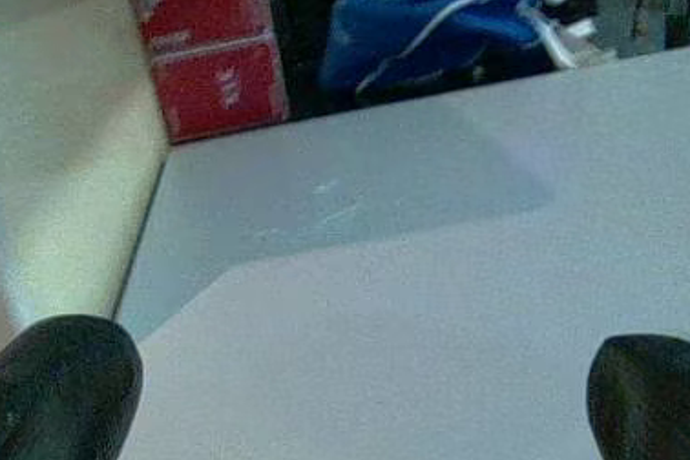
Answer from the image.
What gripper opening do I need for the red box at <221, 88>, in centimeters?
8.7

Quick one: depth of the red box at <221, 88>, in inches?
31.3

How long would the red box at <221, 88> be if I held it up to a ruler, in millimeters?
130

